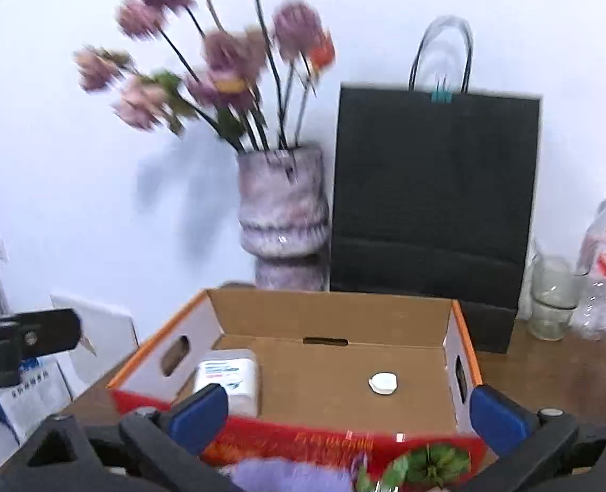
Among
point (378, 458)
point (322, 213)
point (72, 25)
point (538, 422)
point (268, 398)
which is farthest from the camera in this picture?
point (72, 25)

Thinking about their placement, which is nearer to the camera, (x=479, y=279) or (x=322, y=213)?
(x=479, y=279)

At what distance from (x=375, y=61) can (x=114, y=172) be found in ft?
1.961

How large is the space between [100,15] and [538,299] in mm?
1030

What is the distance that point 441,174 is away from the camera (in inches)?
17.35

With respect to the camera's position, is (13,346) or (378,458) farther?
(378,458)

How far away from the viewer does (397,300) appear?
1.506ft

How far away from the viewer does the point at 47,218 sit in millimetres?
976

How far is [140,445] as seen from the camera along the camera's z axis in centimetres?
7.0

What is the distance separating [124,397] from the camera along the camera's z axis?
30.3cm

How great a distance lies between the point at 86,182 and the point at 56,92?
27.7cm

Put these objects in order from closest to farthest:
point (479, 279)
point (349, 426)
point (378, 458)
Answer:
point (378, 458), point (349, 426), point (479, 279)

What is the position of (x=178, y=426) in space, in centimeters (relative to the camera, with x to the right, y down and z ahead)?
(-3.5, 4.7, 9.4)

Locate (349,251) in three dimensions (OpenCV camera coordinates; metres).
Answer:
(0.060, 0.007, 0.511)

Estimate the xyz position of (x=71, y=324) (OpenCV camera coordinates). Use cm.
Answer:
(-10.5, 3.1, 15.3)

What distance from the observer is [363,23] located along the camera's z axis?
0.515m

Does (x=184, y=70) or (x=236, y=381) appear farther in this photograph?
(x=184, y=70)

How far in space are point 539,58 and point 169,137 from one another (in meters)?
0.644

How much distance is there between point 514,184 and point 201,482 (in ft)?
1.428

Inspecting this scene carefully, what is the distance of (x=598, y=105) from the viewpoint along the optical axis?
0.408 m

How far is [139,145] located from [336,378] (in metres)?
0.617

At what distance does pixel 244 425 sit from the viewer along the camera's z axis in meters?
0.278

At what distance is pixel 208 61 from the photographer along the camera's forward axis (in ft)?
1.308
